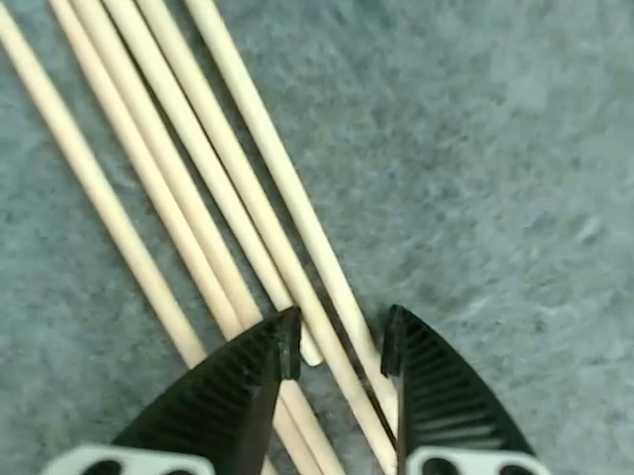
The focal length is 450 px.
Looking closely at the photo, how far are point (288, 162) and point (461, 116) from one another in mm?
53

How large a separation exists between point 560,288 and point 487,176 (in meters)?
0.045

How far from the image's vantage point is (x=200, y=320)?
0.143 m

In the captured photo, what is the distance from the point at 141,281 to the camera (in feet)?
0.447

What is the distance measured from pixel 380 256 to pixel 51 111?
104 mm

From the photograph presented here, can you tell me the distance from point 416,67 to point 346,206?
0.148 feet

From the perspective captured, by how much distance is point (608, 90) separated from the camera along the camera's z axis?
0.446 feet

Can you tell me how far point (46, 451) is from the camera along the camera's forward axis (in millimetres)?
146

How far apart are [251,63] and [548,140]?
9.2cm

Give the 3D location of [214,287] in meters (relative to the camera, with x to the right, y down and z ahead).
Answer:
(-0.030, 0.017, 0.138)

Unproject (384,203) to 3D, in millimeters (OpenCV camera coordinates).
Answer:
(22, -9, 140)

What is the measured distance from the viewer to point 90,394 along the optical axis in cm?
14.3

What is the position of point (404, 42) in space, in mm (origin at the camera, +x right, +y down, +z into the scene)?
(26, -55, 130)

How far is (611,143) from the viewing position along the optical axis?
0.457 ft

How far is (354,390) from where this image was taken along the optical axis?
14.7 cm

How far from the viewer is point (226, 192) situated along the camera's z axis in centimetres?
13.4

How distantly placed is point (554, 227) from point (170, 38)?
128mm

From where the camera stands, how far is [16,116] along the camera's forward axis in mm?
128
